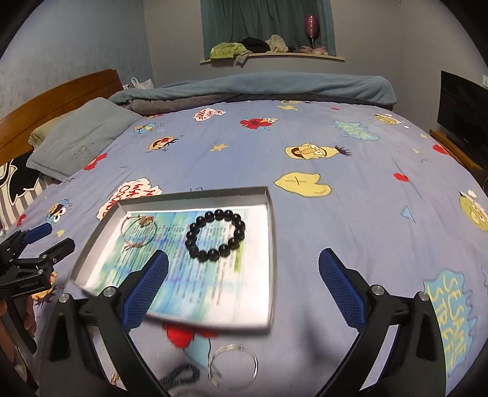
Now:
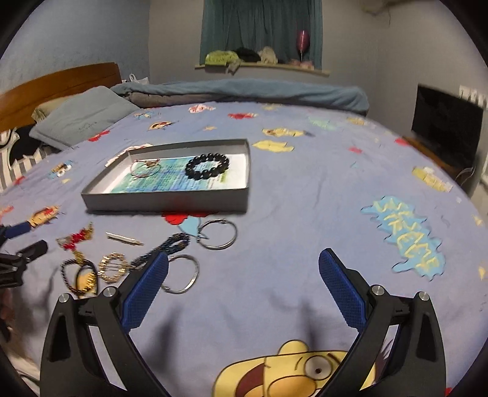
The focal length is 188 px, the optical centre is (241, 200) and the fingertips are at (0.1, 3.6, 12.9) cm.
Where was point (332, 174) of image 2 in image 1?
[382, 242]
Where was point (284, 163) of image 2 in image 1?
[320, 227]
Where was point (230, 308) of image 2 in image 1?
out of view
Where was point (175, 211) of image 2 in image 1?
[179, 323]
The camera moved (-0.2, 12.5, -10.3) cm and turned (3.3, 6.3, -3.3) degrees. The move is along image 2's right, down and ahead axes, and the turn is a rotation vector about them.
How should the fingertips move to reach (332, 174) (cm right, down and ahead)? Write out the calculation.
In image 1: (382, 242)
Lens distortion: too large to triangulate
Depth ≈ 31.7 cm
Right of the camera ≈ 16.9 cm
Down from the camera ≈ -4.7 cm
Offset = (right, down, depth) - fingertips = (16.9, -4.7, 31.7) - (0.1, 3.6, 12.9) = (16.8, -8.3, 18.8) cm
Between the fingers? no
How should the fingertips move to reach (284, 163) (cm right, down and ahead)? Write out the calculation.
In image 1: (320, 227)
Lens distortion: small
With the camera's turn undone = (320, 227) rotated by (-3.3, -6.3, 3.3) degrees = (295, 241)
Parallax in y = 241 - 163 = 78 px
Pixels from centre = 241 - 200 = 41 px
Depth = (focal length * move down - pixels from centre * move ahead) / parallax = (188 * 12.5 - 41 * (-10.3)) / 78 = (2350 - (-422.3)) / 78 = 2772.3 / 78 = 35.5 cm
Right of the camera ≈ 8.4 cm
Down from the camera ≈ -7.1 cm
Offset = (right, down, depth) - fingertips = (8.4, -7.1, 35.5) - (0.1, 3.6, 12.9) = (8.3, -10.7, 22.6) cm
Between the fingers? no
